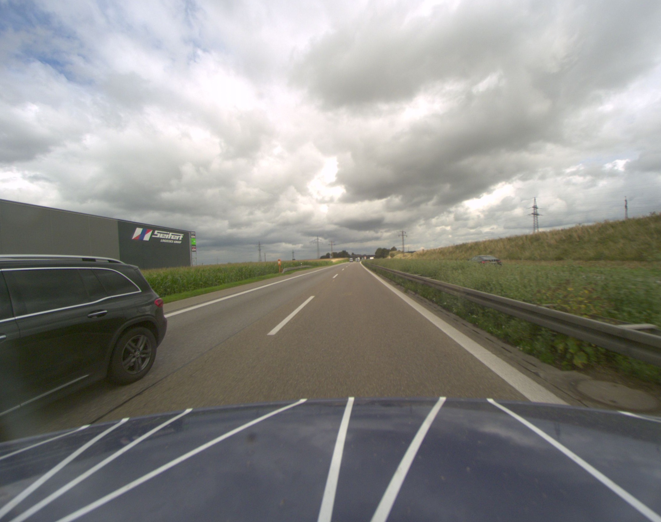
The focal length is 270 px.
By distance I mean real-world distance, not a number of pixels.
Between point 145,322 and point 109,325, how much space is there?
43cm

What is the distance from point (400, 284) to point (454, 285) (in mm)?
7785

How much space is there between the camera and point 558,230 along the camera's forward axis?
34536 millimetres

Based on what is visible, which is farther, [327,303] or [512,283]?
[327,303]

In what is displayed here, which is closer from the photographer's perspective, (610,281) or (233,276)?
(610,281)

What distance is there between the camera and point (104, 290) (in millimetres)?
3668

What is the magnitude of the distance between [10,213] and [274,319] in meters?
66.9

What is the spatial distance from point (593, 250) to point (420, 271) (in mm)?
25157

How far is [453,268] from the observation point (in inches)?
390

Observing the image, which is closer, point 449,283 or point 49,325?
point 49,325

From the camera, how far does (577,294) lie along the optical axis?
427 cm

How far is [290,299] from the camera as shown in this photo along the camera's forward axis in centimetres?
1187

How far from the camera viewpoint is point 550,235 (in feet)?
112

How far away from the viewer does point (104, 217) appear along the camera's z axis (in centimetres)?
6735

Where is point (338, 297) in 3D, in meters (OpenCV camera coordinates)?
(0.46, 1.61, 11.98)

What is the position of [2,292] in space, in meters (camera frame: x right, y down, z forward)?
(-2.88, 0.28, 2.65)

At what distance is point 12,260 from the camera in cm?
5002

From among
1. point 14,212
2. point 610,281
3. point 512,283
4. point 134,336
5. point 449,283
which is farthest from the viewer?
point 14,212

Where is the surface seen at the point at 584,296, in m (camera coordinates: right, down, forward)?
(4.32, 0.60, 4.21)

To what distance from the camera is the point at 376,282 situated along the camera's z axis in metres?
17.7

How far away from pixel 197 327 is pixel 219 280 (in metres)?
19.9

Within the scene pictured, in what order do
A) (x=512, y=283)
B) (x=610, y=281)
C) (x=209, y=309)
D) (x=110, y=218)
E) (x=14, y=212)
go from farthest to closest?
(x=110, y=218)
(x=14, y=212)
(x=209, y=309)
(x=512, y=283)
(x=610, y=281)

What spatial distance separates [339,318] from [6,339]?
19.6 feet
